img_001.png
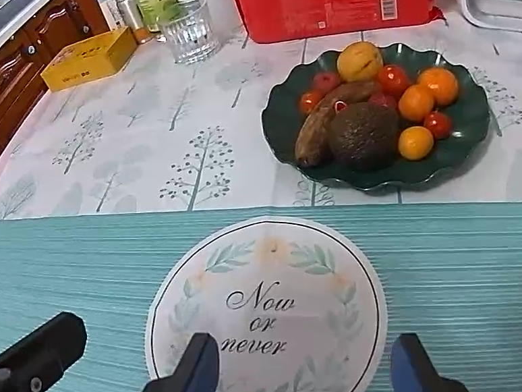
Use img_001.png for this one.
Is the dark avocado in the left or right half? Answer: right
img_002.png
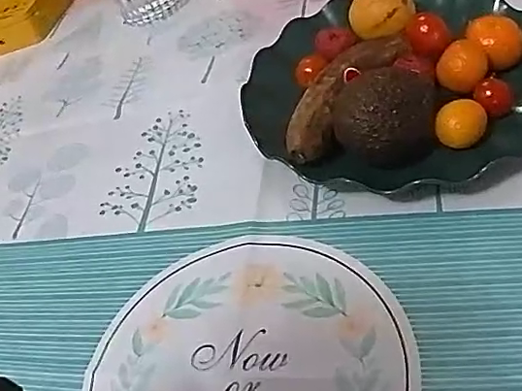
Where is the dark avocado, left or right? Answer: right
